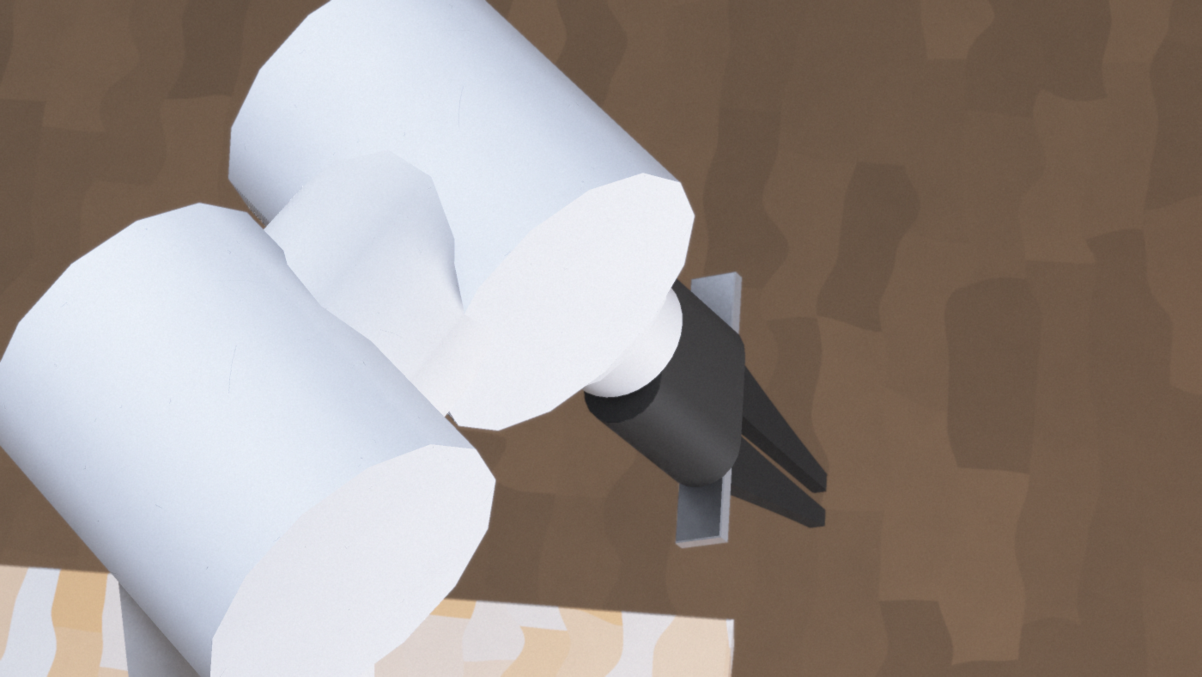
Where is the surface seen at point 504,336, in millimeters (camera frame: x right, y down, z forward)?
(-29, -1, 1002)

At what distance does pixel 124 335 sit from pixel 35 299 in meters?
1.760

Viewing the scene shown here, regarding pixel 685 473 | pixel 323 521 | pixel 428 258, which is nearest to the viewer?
pixel 323 521

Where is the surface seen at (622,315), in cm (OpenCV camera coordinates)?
(0.7, -0.7, 104.3)

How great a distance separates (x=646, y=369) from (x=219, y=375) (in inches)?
9.01

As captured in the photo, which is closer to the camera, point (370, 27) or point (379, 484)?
point (379, 484)

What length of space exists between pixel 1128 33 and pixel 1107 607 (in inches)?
21.46

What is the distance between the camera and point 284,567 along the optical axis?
0.897 metres

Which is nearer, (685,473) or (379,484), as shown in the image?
(379,484)

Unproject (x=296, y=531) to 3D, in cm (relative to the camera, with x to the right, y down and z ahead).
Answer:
(-8.1, 5.1, 88.9)

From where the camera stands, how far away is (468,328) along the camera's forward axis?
98.1 cm

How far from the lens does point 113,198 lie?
8.870 feet

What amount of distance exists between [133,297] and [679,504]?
293 mm

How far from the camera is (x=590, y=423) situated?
8.416 feet

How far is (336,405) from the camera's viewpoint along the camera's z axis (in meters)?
0.907

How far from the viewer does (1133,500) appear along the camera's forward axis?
2.507 m

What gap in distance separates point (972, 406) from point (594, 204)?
5.256 ft

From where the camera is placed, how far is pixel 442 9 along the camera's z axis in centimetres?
102.6

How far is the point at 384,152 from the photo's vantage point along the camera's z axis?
996 millimetres

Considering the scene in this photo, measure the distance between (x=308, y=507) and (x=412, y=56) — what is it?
0.592 feet

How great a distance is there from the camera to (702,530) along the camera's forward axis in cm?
115.5

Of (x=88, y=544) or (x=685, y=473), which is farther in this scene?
(x=685, y=473)

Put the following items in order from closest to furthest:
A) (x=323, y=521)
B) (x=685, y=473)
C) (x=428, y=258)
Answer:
(x=323, y=521), (x=428, y=258), (x=685, y=473)
